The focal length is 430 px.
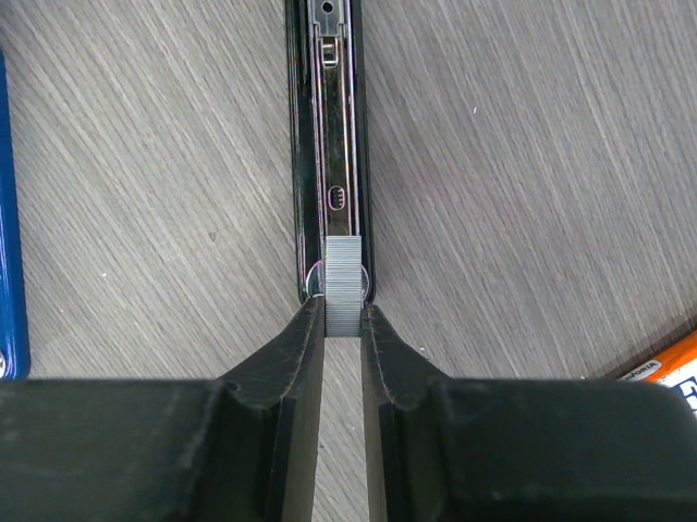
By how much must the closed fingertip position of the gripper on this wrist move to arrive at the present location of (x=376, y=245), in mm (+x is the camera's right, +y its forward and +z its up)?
(15, 53, 25)

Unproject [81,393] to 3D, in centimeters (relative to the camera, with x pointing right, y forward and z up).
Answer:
(-2.1, 3.3, -1.0)

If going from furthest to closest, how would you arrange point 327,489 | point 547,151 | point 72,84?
point 327,489 > point 547,151 > point 72,84

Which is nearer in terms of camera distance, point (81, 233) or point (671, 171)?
point (81, 233)

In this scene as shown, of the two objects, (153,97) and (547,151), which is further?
(547,151)

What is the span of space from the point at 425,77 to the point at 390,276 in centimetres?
9.3

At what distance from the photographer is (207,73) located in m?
0.180

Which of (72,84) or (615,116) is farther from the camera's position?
(615,116)

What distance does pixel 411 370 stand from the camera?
0.280ft

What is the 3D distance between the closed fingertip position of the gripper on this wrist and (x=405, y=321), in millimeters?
70

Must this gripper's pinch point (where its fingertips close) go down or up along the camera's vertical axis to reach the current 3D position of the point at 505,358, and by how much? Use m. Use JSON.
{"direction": "down", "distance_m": 0.033}

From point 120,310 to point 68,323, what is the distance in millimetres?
24

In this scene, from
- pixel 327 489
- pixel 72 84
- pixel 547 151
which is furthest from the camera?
pixel 327 489

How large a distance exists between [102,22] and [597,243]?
248mm

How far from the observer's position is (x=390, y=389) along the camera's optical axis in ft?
0.241

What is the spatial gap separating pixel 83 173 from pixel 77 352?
0.082 metres

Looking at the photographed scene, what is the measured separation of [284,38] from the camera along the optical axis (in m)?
0.181

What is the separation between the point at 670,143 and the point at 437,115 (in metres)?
0.121

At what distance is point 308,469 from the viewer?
9.2 cm

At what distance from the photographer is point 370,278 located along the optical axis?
18.1 cm

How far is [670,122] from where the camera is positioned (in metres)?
0.209

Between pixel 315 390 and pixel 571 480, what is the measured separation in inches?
3.16

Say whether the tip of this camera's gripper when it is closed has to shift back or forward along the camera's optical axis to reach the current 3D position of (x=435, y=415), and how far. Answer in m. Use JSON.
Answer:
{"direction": "back", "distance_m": 0.112}

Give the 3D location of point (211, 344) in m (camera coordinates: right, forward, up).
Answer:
(-0.066, 0.202, -0.040)

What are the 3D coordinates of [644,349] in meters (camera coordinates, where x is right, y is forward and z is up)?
(0.161, 0.231, -0.049)

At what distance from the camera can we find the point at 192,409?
0.034 m

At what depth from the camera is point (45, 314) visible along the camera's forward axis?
19.1cm
